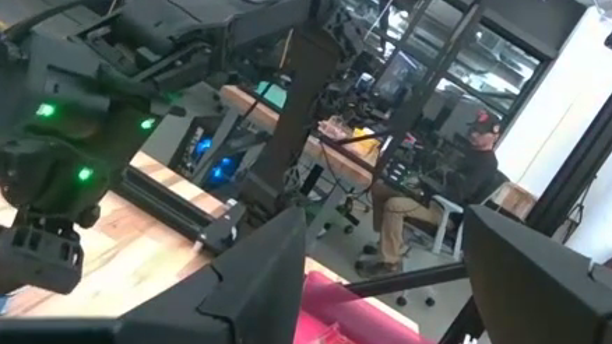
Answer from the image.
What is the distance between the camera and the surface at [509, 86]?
It's roughly 448.3 cm from the lens.
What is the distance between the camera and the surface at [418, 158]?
It's roughly 329.1 cm from the lens.
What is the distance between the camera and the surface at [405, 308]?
It's roughly 313.0 cm from the lens.
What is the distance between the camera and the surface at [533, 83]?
It's roughly 441.5 cm from the lens.
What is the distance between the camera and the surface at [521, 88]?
It's roughly 445.5 cm from the lens.
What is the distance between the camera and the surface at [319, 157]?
It's roughly 232.4 cm from the lens.
